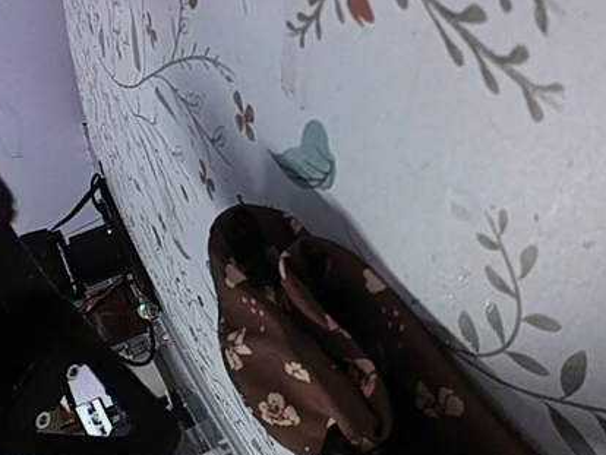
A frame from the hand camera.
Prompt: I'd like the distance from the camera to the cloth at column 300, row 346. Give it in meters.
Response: approximately 0.091 meters

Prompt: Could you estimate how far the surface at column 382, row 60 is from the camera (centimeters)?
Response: approximately 6.8 centimeters

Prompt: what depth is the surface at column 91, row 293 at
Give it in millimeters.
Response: approximately 553 millimeters

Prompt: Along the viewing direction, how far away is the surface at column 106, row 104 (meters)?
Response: approximately 0.356 meters

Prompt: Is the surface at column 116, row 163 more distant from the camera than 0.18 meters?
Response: yes

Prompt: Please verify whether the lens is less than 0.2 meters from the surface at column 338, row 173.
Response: yes

